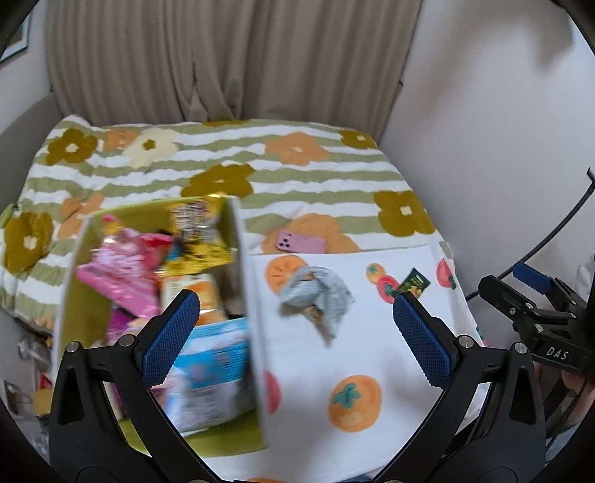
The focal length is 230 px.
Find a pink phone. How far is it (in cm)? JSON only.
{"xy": [301, 243], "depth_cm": 69.8}
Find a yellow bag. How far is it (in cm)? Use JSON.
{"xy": [197, 238], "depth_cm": 26.4}
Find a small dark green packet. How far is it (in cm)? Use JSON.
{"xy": [415, 282], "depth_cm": 43.2}
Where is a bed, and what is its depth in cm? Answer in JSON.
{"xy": [316, 175], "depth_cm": 94.0}
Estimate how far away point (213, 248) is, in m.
0.265
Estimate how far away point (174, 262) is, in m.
0.246
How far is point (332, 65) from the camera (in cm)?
97.8
